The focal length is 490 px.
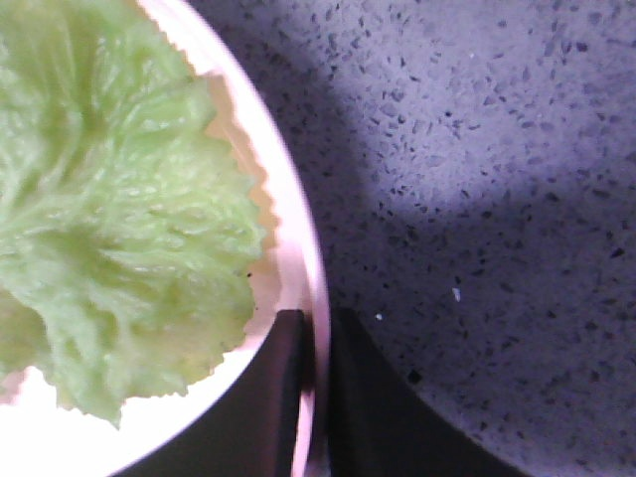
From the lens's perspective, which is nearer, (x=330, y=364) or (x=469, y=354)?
(x=330, y=364)

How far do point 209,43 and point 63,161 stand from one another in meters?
0.044

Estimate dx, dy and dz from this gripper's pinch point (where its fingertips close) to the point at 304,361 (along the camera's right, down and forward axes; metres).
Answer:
(-0.003, -0.002, -0.020)

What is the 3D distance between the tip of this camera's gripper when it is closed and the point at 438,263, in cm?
3.7

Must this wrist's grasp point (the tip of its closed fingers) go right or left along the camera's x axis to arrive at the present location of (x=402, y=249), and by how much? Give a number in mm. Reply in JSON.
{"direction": "right", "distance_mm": 22}

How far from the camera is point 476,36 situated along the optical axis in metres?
0.121

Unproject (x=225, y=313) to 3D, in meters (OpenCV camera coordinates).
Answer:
(-0.022, 0.021, 0.116)

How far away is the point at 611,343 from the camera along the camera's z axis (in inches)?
4.57

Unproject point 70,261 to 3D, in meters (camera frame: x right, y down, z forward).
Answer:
(-0.058, 0.009, 0.117)

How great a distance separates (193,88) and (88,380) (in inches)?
2.81

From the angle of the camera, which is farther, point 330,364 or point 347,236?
point 347,236

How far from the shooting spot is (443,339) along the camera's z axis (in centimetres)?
12.8

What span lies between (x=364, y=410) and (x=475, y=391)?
2.48 inches

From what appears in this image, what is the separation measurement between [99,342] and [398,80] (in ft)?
0.316

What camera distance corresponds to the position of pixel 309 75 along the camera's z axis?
0.129 m

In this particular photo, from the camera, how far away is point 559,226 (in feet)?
0.387

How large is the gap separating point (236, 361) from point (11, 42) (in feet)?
0.299

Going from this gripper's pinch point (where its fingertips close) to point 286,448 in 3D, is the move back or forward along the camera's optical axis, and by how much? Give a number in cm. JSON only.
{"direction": "back", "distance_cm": 5.7}

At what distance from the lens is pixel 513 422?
124 mm

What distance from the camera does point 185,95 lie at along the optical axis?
0.107m

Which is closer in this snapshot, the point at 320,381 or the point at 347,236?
the point at 320,381

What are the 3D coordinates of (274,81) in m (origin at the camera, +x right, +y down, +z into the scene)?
(-0.012, -0.038, 0.133)

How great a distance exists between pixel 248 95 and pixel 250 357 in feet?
0.220

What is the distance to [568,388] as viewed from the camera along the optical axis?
120 mm

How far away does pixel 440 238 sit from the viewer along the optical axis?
0.127 metres
